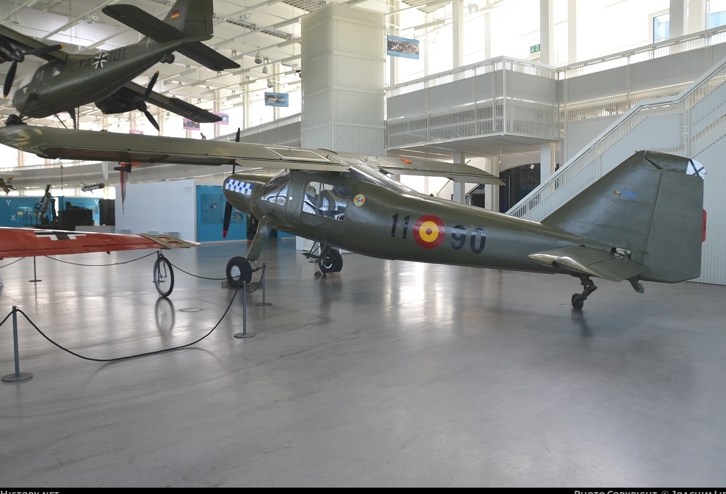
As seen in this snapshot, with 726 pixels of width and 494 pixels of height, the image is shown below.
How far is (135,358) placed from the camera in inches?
211

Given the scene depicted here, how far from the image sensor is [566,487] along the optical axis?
2.82m

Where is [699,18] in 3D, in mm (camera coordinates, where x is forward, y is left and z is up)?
(14650, -10296, 6987)

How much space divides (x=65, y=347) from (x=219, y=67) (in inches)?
301

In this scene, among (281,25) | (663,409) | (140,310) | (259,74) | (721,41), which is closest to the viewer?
(663,409)

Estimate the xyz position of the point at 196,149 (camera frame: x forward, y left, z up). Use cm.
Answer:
(815, 282, 166)

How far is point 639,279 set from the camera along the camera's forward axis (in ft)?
20.9

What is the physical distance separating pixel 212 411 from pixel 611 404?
335 cm

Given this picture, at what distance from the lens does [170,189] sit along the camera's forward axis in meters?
23.2

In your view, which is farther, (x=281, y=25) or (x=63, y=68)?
(x=281, y=25)

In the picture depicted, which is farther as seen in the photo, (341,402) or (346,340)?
(346,340)

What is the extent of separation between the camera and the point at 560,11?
70.6 ft

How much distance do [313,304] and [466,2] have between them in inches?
802

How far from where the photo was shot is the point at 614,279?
226 inches

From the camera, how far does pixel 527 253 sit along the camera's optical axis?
22.9ft

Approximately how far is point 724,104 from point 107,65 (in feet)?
45.3

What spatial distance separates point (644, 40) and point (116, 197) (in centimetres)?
3096

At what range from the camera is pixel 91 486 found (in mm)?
2840

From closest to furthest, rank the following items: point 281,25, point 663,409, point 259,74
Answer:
point 663,409 < point 281,25 < point 259,74

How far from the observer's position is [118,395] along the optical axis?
4.31 meters

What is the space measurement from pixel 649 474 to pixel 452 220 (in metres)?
5.06

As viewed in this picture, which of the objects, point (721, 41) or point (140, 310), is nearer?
point (140, 310)

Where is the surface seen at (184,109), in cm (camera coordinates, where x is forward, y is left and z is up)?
(1419, 530, 409)
